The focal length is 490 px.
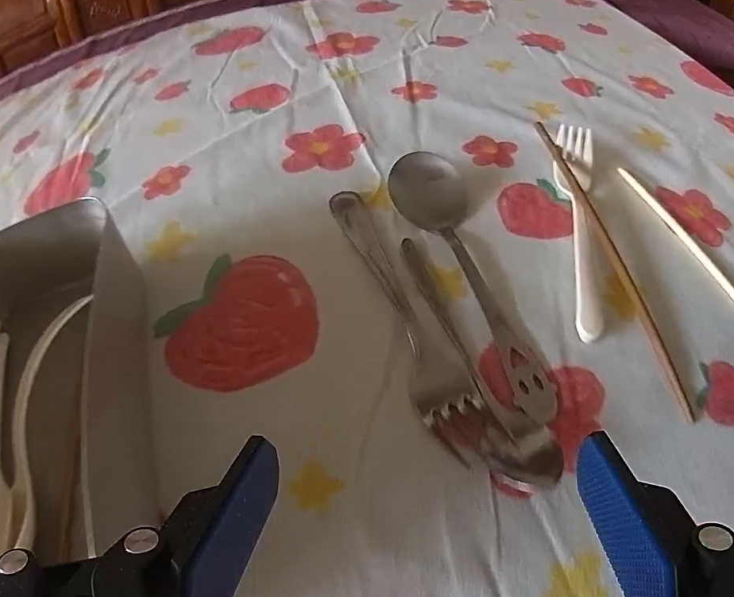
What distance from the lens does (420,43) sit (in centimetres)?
41.7

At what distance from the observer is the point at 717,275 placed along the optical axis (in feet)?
0.72

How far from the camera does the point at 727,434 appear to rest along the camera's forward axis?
6.58 inches

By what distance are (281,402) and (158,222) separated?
15.3cm

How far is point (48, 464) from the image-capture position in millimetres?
186

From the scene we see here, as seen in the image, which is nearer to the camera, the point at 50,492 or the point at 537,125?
the point at 50,492

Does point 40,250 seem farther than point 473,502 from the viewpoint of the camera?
Yes

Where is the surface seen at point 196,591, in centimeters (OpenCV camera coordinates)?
(-3.0, 4.9, 6.9)

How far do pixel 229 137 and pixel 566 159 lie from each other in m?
0.23

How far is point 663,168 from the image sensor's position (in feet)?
0.93

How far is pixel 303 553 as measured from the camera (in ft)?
0.53

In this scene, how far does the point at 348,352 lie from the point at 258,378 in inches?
1.63

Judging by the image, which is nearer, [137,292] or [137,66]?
[137,292]

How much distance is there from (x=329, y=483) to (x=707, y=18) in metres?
1.21

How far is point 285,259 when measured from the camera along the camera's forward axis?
25.1 cm

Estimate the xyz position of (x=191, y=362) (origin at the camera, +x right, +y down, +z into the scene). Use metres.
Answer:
(-0.082, 0.029, 0.216)

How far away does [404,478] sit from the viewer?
176 millimetres

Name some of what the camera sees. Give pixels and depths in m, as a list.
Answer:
- cream plastic fork (581, 243): 0.235 m
- steel tray (113, 315): 0.188 m
- metal fork (423, 346): 0.212 m
- dark brown chopstick (624, 281): 0.219 m
- metal spoon (446, 226): 0.256 m
